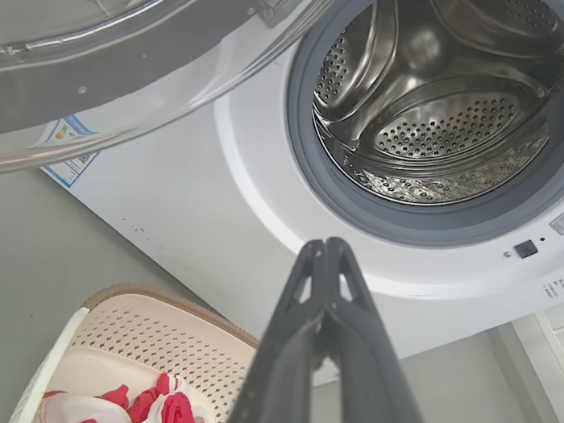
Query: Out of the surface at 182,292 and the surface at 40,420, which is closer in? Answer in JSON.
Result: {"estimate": "surface at 40,420"}
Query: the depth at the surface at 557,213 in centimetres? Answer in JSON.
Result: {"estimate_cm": 43.5}
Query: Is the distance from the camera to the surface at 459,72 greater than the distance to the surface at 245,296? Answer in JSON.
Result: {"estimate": true}
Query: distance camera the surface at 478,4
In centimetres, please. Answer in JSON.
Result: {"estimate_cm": 64.6}
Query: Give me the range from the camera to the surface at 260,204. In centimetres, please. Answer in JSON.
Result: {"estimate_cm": 52.9}
